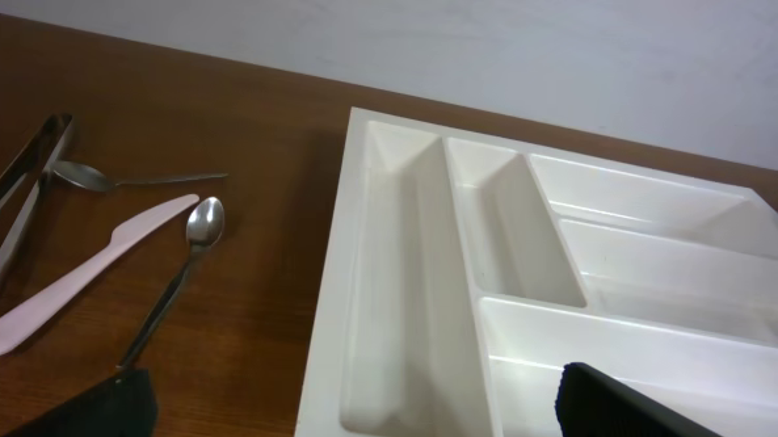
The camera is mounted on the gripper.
Would nudging the thin metal handle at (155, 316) a little to the left in the camera's view make the gap between the thin metal handle and the gripper larger or smaller?
larger
Do you disagree or agree: the gripper isn't to the left of the thin metal handle in the wrist camera image.
agree
